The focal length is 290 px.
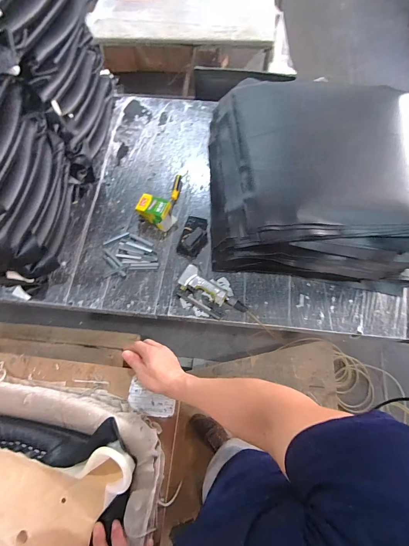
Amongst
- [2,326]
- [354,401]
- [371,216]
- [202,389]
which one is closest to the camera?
[202,389]

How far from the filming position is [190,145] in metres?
1.287

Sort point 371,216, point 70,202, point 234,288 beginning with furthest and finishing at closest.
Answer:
point 70,202 > point 234,288 > point 371,216

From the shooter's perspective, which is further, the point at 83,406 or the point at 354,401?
the point at 354,401

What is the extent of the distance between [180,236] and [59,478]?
81.0 centimetres

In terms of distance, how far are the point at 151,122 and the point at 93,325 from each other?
1.190 metres

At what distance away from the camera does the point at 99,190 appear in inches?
46.92

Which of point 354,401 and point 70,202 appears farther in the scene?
point 354,401

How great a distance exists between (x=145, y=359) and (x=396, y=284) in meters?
0.880

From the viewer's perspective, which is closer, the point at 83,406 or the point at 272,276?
the point at 83,406

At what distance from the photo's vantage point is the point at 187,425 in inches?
50.96

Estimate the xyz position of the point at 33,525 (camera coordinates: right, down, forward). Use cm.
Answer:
(-28.5, 42.1, 48.2)

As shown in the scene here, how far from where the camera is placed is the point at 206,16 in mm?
2014

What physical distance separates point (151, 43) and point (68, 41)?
3.792 ft

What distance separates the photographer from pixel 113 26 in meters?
1.819

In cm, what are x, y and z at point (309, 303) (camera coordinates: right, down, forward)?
(36.1, 10.4, 99.1)

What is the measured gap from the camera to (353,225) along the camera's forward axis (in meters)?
0.763

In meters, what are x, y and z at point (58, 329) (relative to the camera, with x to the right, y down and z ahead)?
(-0.849, 0.327, 1.679)

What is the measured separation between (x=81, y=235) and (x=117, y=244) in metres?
0.151

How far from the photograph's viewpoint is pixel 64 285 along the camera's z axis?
1.047 m

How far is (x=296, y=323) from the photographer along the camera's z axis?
96.6 centimetres

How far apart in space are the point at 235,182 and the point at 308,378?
3.369 feet

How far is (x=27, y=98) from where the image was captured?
82.6 centimetres
